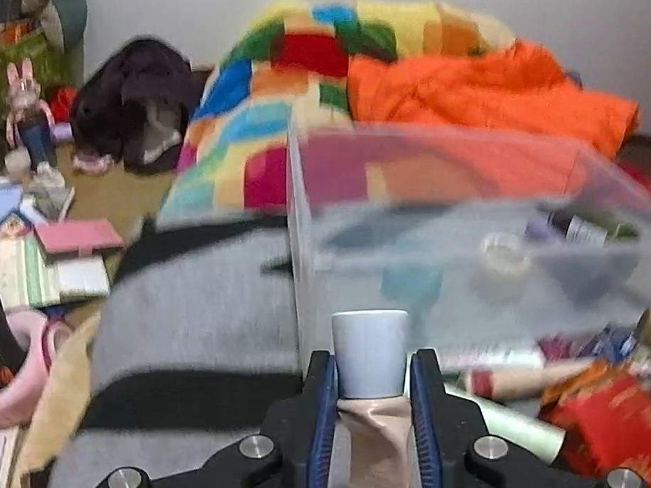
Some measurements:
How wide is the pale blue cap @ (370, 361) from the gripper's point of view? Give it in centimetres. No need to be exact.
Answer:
about 2 cm
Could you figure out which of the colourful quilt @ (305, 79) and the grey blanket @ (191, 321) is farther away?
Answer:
the colourful quilt
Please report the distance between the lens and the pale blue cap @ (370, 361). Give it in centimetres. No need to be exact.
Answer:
about 11 cm
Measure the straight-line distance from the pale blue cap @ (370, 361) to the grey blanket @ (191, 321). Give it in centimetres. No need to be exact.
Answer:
about 17 cm
